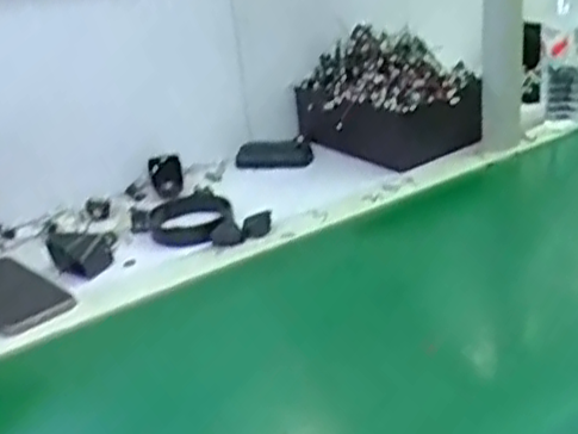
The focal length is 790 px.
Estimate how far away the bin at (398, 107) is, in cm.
112.4
